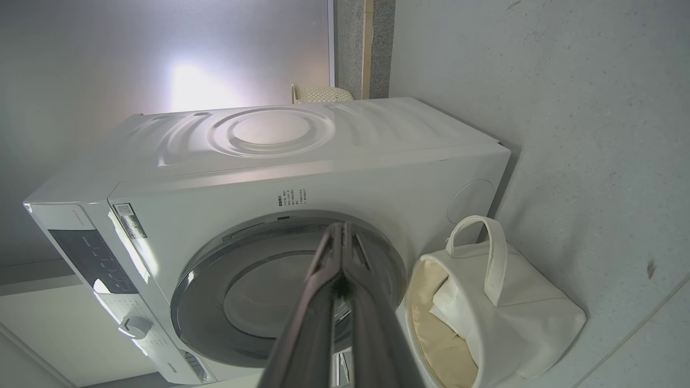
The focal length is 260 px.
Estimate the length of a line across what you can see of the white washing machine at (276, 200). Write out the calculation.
True size ≈ 81.0 cm
Edge pixels: (118, 322), (410, 98)
Apparent size = √((410 - 118)² + (322 - 98)²) = 368 px
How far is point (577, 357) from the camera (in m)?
0.413
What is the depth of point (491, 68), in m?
0.514
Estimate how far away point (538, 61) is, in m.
0.427
